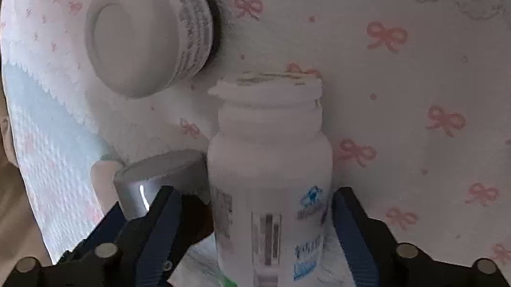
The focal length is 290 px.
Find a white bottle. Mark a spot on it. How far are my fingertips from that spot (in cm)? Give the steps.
Where the fingertips would meet: at (256, 199), depth ≈ 12.9 cm
White bottle: at (270, 203), depth ≈ 10.0 cm
Forward = object depth − fingertip depth = 10.0 − 12.9 = -2.9 cm
Right of the fingertips ≈ 0.5 cm
Down from the fingertips ≈ -0.7 cm
Total distance = √(forward² + right² + down²) = √((-2.9)² + 0.5² + (-0.7)²) = 3.0 cm
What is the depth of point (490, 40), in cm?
8.0
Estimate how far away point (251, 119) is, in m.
0.098
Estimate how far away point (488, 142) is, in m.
0.090
